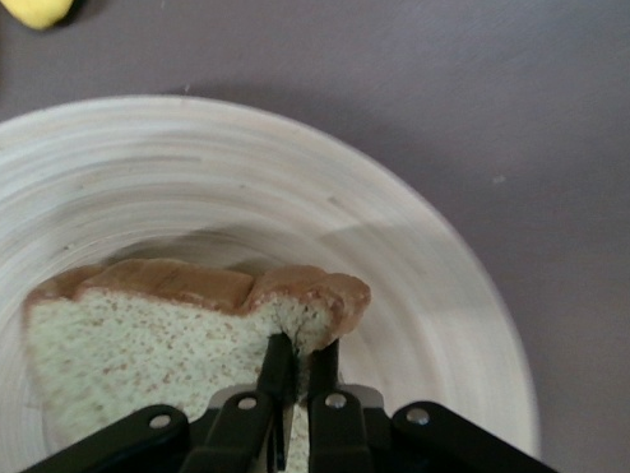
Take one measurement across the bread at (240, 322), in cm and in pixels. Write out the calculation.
Real size ≈ 12.0 cm
Edge pixels: (29, 364), (369, 297)
Size in the image = √((369 - 29)² + (364 - 297)²) = 347 px
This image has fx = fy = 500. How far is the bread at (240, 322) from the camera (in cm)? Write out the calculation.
Depth = focal length · real size / size in the image = 500 · 12.0 / 347 = 17.3 cm
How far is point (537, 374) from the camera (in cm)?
24.4
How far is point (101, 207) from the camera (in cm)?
19.3
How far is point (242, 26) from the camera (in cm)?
21.3
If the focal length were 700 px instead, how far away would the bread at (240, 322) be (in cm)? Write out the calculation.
Depth = focal length · real size / size in the image = 700 · 12.0 / 347 = 24.2 cm
